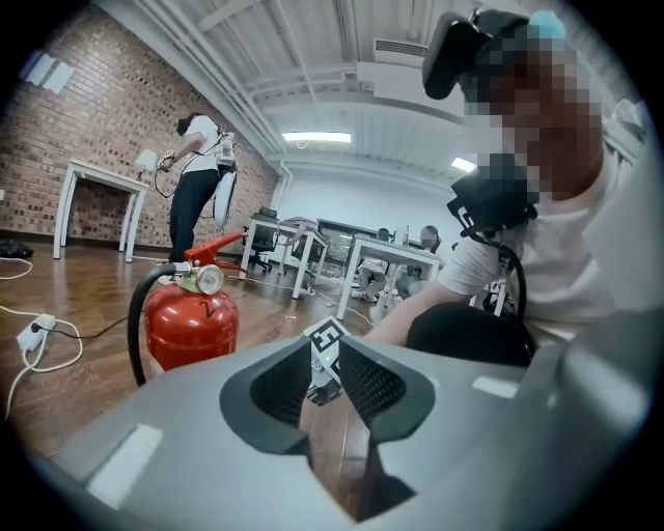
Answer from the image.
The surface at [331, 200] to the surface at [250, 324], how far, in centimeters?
280.5 centimeters
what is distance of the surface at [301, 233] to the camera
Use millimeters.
1270 millimeters or so.
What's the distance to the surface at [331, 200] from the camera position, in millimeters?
It's 2988 millimeters away.
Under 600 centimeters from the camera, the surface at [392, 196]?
Yes
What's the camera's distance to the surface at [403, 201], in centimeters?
The camera is 269.6 centimeters from the surface at [403, 201].
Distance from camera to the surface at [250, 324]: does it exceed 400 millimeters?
Yes
